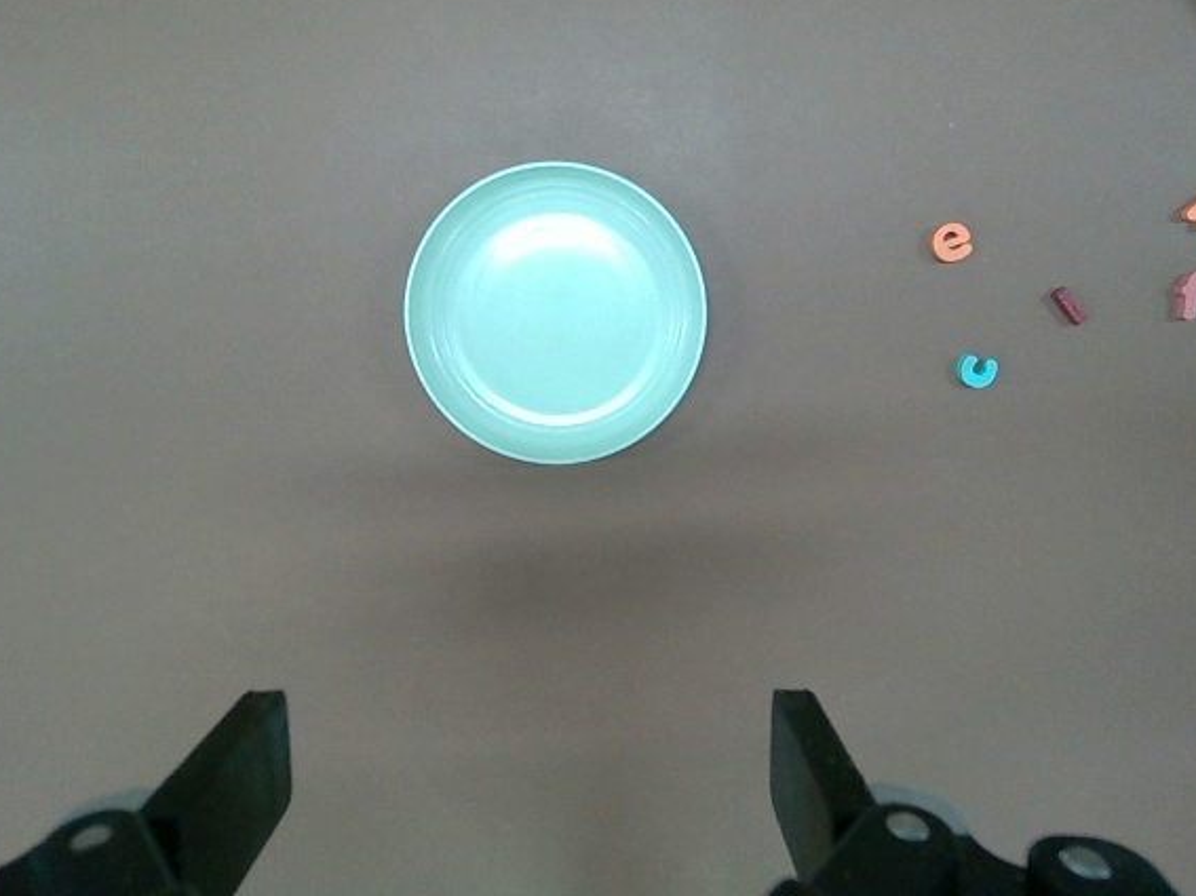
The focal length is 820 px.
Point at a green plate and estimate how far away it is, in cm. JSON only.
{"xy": [557, 315], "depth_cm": 55.2}
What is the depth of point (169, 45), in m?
0.535
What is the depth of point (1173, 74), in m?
0.531
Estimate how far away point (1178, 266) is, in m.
0.549
